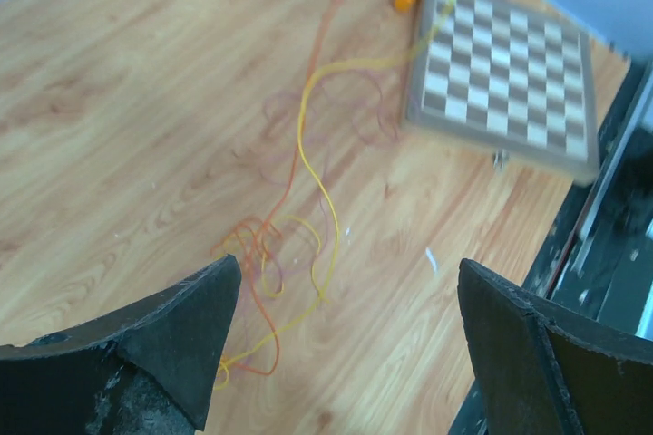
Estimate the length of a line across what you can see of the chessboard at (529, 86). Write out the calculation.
Actual span ≈ 27.5 cm
Edge pixels: (425, 50), (595, 110)
Span in the image = √((595 - 425)² + (110 - 50)²) = 180 px
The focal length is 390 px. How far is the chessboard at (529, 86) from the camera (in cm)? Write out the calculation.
Depth = focal length · actual span / span in the image = 390 · 27.5 / 180 = 59.6 cm
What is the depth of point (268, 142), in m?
0.474
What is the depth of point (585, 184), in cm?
56.5
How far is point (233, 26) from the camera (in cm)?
52.1
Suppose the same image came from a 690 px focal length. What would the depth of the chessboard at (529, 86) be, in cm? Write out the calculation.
Depth = focal length · actual span / span in the image = 690 · 27.5 / 180 = 105.4 cm
